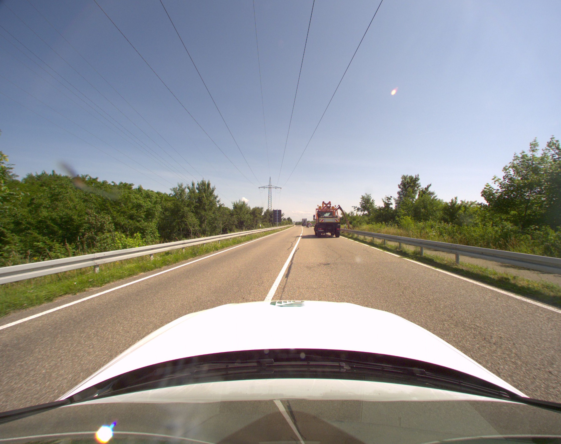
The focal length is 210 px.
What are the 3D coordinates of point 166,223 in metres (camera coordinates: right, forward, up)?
(-15.24, 27.09, -0.33)

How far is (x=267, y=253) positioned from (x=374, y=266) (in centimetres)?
500

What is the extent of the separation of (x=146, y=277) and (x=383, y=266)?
7370 millimetres

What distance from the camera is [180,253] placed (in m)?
9.22

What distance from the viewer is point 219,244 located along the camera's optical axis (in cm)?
1264

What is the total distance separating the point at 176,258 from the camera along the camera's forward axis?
27.3 ft

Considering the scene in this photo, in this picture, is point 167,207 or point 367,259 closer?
point 367,259

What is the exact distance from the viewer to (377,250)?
1095 centimetres

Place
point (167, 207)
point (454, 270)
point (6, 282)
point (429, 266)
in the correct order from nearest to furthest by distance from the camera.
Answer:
point (6, 282)
point (454, 270)
point (429, 266)
point (167, 207)

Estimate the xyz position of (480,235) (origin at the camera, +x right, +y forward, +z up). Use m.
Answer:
(10.51, 11.27, -0.79)

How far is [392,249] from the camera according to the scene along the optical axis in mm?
10939

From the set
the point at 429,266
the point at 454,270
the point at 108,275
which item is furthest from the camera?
the point at 429,266

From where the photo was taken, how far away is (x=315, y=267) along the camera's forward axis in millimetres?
7223

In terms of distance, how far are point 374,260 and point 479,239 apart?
672 centimetres

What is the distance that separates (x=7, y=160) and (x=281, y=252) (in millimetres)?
10384

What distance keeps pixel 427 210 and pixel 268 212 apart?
154ft

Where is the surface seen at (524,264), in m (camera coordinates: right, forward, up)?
(5.38, 4.70, -0.96)

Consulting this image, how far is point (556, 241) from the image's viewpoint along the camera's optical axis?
7.35m

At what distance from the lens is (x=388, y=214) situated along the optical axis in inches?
1404

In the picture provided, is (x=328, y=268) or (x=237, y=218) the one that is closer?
(x=328, y=268)

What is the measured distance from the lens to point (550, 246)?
25.9ft

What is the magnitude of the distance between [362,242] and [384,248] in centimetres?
390

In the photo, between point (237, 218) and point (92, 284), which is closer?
point (92, 284)
